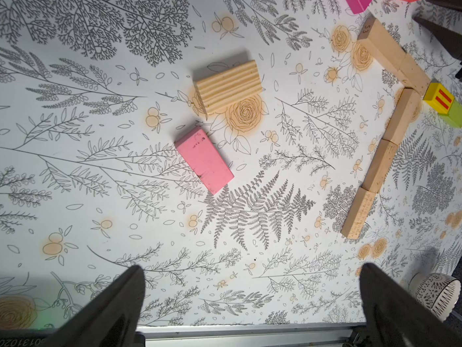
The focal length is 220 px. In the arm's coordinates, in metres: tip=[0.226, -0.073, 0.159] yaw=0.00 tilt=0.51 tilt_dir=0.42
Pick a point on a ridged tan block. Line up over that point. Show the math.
Ridged tan block: pixel (233, 84)
Going straight down, the gripper lands at: (183, 166)
Error right in the image: about 0.048 m
Error up in the image: about 0.072 m
Image right, in the arm's axes = (cos(yaw), sin(yaw)) = (cos(0.00), sin(0.00)) = (1.000, 0.000)
Image up, in the arm's axes = (-sin(yaw), cos(yaw)) = (0.000, 1.000)
Move = error right * image right + error up * image up = 0.048 * (1.000, 0.000) + 0.072 * (0.000, 1.000) = (0.048, 0.072) m
New position = tip + move = (0.226, -0.073) + (0.048, 0.072) = (0.274, -0.001) m
Distance to move = sqrt(0.048^2 + 0.072^2) = 0.087 m
Lined up before the move (within 0.02 m)? 0.087 >= 0.02, so no
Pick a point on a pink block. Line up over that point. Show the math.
Pink block: pixel (196, 148)
Going straight down, the gripper lands at: (183, 166)
Error right in the image: about 0.011 m
Error up in the image: about 0.019 m
Image right, in the arm's axes = (cos(yaw), sin(yaw)) = (cos(0.00), sin(0.00)) = (1.000, 0.000)
Image up, in the arm's axes = (-sin(yaw), cos(yaw)) = (0.000, 1.000)
Move = error right * image right + error up * image up = 0.011 * (1.000, 0.000) + 0.019 * (0.000, 1.000) = (0.011, 0.019) m
New position = tip + move = (0.226, -0.073) + (0.011, 0.019) = (0.237, -0.054) m
Distance to move = sqrt(0.011^2 + 0.019^2) = 0.022 m
Lined up before the move (within 0.02 m)? 0.022 >= 0.02, so no
